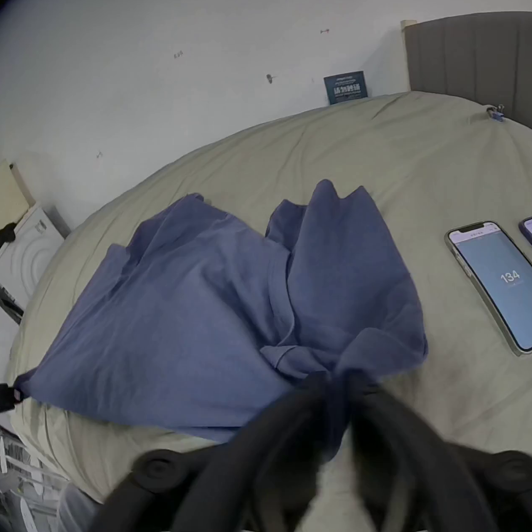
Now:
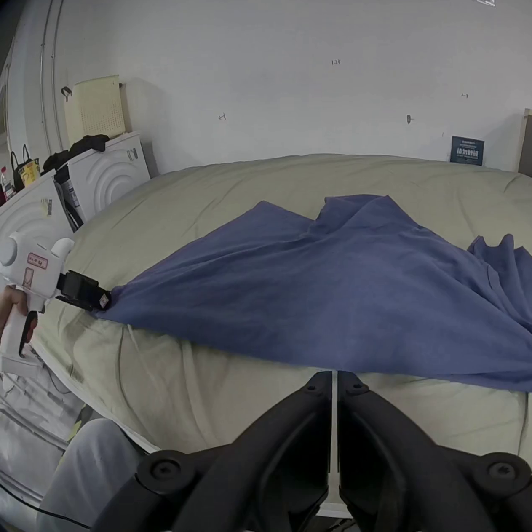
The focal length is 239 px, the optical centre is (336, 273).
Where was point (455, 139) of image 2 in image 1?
[328, 80]
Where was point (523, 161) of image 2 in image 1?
[412, 76]
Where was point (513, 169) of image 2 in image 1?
[405, 88]
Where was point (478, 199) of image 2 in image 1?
[327, 140]
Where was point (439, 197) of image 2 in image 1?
[275, 159]
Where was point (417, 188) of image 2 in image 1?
[255, 158]
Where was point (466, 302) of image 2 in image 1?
[212, 326]
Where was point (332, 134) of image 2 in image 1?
[199, 126]
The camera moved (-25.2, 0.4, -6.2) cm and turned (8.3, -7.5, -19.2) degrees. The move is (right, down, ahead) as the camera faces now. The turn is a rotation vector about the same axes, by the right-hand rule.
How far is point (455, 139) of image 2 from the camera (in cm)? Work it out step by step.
Match in image 1: (328, 80)
Lens distortion: too large to triangulate
Depth: about 95.8 cm
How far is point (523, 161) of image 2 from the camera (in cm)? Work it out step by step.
Match in image 1: (412, 76)
Lens distortion: too large to triangulate
Depth: about 80.8 cm
